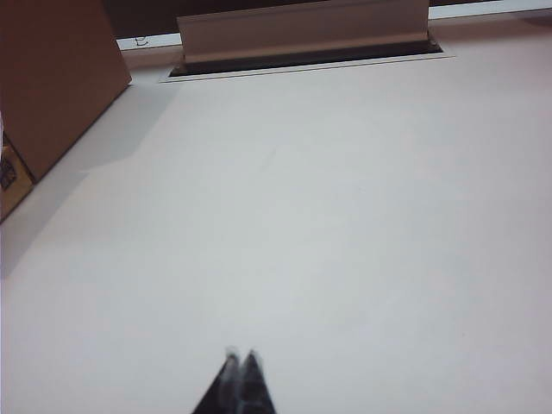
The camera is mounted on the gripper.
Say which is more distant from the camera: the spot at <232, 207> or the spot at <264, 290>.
the spot at <232, 207>
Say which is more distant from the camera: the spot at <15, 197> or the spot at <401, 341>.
the spot at <15, 197>
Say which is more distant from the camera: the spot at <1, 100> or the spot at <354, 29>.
the spot at <354, 29>
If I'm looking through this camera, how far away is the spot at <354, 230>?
28.2 cm
